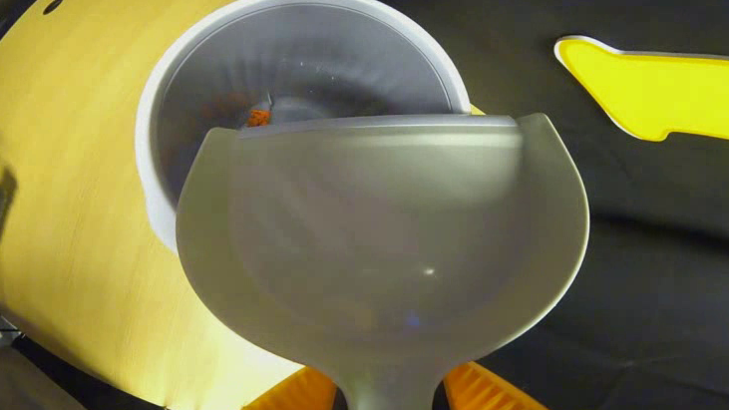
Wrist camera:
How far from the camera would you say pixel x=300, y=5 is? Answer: 0.191 m
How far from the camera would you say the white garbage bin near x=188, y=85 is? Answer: 0.190 m
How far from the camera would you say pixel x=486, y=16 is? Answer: 0.210 m
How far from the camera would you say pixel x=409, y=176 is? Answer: 0.185 m
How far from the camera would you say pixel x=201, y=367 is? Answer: 0.334 m
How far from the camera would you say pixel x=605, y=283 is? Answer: 0.406 m
